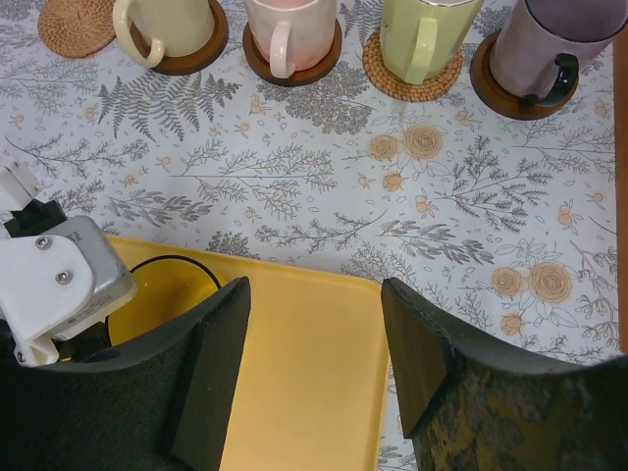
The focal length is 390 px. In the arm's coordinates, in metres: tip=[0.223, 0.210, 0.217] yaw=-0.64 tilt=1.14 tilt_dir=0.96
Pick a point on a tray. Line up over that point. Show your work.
Tray: at (310, 397)
Going straight down, the gripper lands at: (329, 321)
Gap right in the image ≈ -0.016 m
Gap up in the image ≈ -0.066 m
Image right, in the arm's axes = (cos(yaw), sin(yaw)) = (cos(-0.64), sin(-0.64)) = (0.802, -0.597)
Image up, in the arm's axes = (-sin(yaw), cos(yaw)) = (0.597, 0.802)
Move = gap right × image right + gap up × image up = -0.016 × (0.802, -0.597) + (-0.066) × (0.597, 0.802) = (-0.052, -0.043) m
Goal = tip + move = (0.223, 0.210) + (-0.052, -0.043) = (0.171, 0.167) m
Length of the move = √((-0.052)² + (-0.043)²) = 0.067 m
Lined up before the move (within 0.02 m)? 0.067 ≥ 0.02, so no
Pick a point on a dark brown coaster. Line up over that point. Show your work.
Dark brown coaster: at (304, 78)
Going straight down, the gripper lands at: (329, 321)
Gap right in the image ≈ -0.024 m
Gap up in the image ≈ 0.250 m
Image right, in the arm's axes = (cos(yaw), sin(yaw)) = (cos(-0.64), sin(-0.64)) = (0.802, -0.597)
Image up, in the arm's axes = (-sin(yaw), cos(yaw)) = (0.597, 0.802)
Move = gap right × image right + gap up × image up = -0.024 × (0.802, -0.597) + 0.250 × (0.597, 0.802) = (0.130, 0.215) m
Goal = tip + move = (0.223, 0.210) + (0.130, 0.215) = (0.353, 0.425) m
Length of the move = √(0.130² + 0.215²) = 0.251 m
Lined up before the move (within 0.02 m)? 0.251 ≥ 0.02, so no
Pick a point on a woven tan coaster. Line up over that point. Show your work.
Woven tan coaster: at (387, 82)
Going straight down, the gripper lands at: (329, 321)
Gap right in the image ≈ 0.063 m
Gap up in the image ≈ 0.248 m
Image right, in the arm's axes = (cos(yaw), sin(yaw)) = (cos(-0.64), sin(-0.64)) = (0.802, -0.597)
Image up, in the arm's axes = (-sin(yaw), cos(yaw)) = (0.597, 0.802)
Move = gap right × image right + gap up × image up = 0.063 × (0.802, -0.597) + 0.248 × (0.597, 0.802) = (0.199, 0.161) m
Goal = tip + move = (0.223, 0.210) + (0.199, 0.161) = (0.422, 0.371) m
Length of the move = √(0.199² + 0.161²) = 0.256 m
Lined up before the move (within 0.02 m)? 0.256 ≥ 0.02, so no
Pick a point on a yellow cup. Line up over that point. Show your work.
Yellow cup: at (175, 284)
Going straight down, the gripper lands at: (329, 321)
Gap right in the image ≈ -0.135 m
Gap up in the image ≈ 0.030 m
Image right, in the arm's axes = (cos(yaw), sin(yaw)) = (cos(-0.64), sin(-0.64)) = (0.802, -0.597)
Image up, in the arm's axes = (-sin(yaw), cos(yaw)) = (0.597, 0.802)
Move = gap right × image right + gap up × image up = -0.135 × (0.802, -0.597) + 0.030 × (0.597, 0.802) = (-0.090, 0.105) m
Goal = tip + move = (0.223, 0.210) + (-0.090, 0.105) = (0.133, 0.315) m
Length of the move = √((-0.090)² + 0.105²) = 0.138 m
Lined up before the move (within 0.02 m)? 0.138 ≥ 0.02, so no
